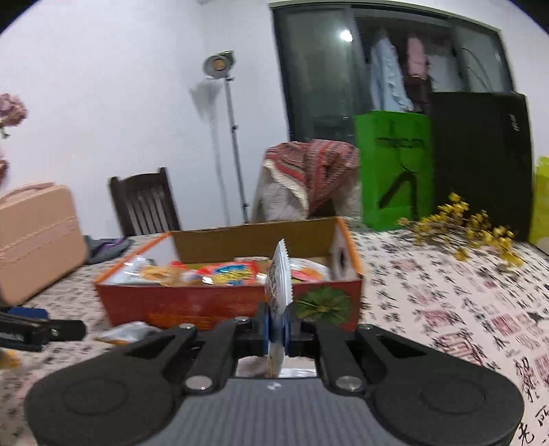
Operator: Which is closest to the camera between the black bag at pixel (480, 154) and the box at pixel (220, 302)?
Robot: The box.
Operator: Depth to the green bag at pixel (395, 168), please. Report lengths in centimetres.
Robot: 49.4 cm.
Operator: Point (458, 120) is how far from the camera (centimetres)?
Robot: 39.8 cm.
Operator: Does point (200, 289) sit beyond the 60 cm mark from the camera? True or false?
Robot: False.
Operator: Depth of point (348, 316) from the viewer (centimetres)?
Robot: 23.3 cm.
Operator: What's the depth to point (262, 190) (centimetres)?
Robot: 125.2 cm.
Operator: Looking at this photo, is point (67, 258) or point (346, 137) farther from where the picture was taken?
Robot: Point (346, 137).
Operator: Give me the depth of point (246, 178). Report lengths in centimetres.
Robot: 179.9 cm.
